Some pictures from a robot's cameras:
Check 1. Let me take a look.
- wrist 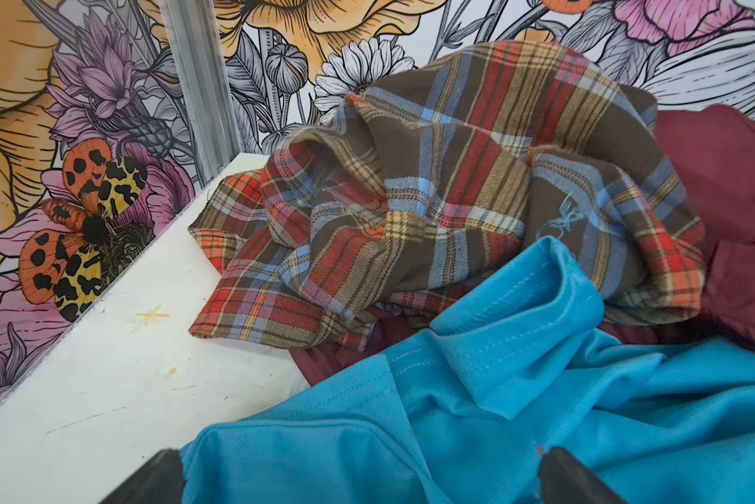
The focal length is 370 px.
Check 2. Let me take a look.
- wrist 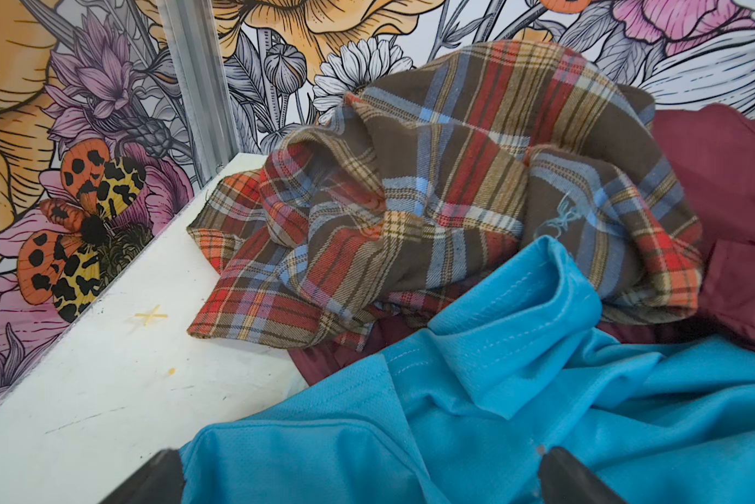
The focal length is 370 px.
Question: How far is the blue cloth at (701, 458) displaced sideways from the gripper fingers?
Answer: 128 mm right

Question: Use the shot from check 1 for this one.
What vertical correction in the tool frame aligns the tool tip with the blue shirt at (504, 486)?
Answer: 64 mm down

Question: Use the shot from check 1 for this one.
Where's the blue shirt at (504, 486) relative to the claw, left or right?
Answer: right

